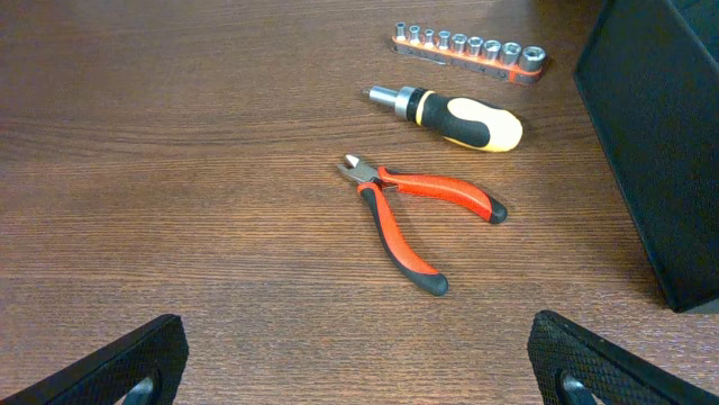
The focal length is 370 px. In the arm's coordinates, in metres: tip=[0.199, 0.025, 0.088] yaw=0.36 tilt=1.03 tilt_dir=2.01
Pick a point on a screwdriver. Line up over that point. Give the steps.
Screwdriver: at (478, 125)
Spot straight below the gripper: (382, 381)
Error right in the image ≈ 0.064 m
Error up in the image ≈ 0.139 m
Image right, in the arm's axes = (cos(yaw), sin(yaw)) = (cos(0.36), sin(0.36)) = (0.936, 0.352)
Image up, in the arm's axes = (-sin(yaw), cos(yaw)) = (-0.352, 0.936)
Move = error right × image right + error up × image up = 0.064 × (0.936, 0.352) + 0.139 × (-0.352, 0.936) = (0.011, 0.153) m
Target = tip + move = (0.199, 0.025) + (0.011, 0.153) = (0.210, 0.178) m
Length of the move = √(0.011² + 0.153²) = 0.153 m
Lined up to begin with (within 0.02 m)? 0.153 ≥ 0.02, so no
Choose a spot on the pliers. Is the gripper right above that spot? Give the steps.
Pliers: at (447, 189)
Spot straight below the gripper: (382, 381)
Error right in the image ≈ 0.042 m
Error up in the image ≈ 0.104 m
Image right, in the arm's axes = (cos(yaw), sin(yaw)) = (cos(0.36), sin(0.36)) = (0.936, 0.352)
Image up, in the arm's axes = (-sin(yaw), cos(yaw)) = (-0.352, 0.936)
Move = error right × image right + error up × image up = 0.042 × (0.936, 0.352) + 0.104 × (-0.352, 0.936) = (0.003, 0.112) m
Target = tip + move = (0.199, 0.025) + (0.003, 0.112) = (0.202, 0.137) m
Length of the move = √(0.003² + 0.112²) = 0.112 m
Lined up (within 0.02 m)? 0.112 ≥ 0.02, so no
